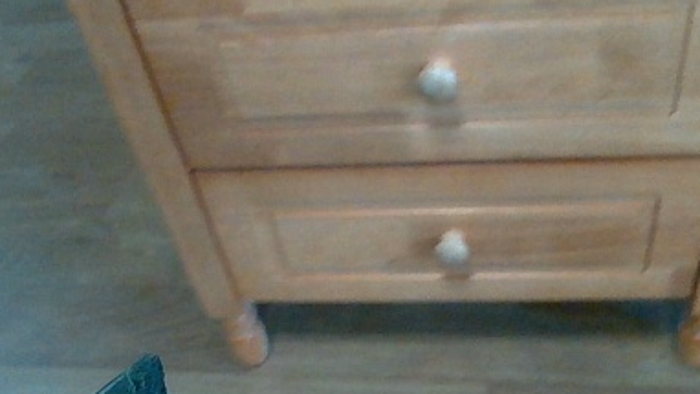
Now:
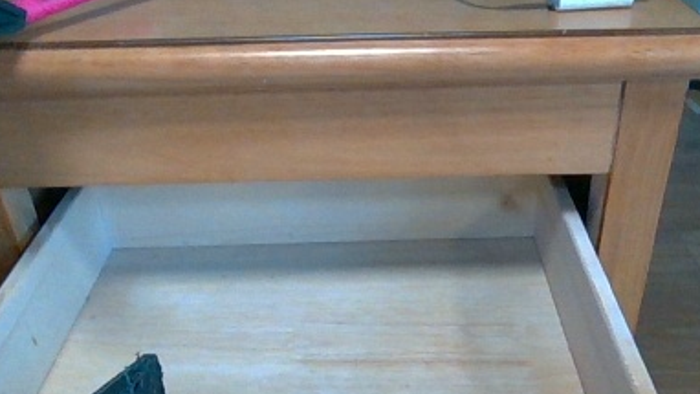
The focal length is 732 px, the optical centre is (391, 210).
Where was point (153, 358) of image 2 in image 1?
on the gripper
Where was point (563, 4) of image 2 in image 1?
out of view
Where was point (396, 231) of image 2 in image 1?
hidden
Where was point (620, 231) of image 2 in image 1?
out of view
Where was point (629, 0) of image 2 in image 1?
out of view
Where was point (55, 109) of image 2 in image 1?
out of view
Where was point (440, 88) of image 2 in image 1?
out of view
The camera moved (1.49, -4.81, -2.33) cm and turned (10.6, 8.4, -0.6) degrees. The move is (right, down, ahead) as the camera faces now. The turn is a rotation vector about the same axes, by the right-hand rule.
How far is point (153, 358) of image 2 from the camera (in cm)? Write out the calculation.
Same point in image 1: it moves with the camera, so can't triangulate
Depth by eye ≈ 9.8 cm
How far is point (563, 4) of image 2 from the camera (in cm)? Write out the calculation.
Same point in image 1: out of view, so can't triangulate
Depth by eye ≈ 42.7 cm
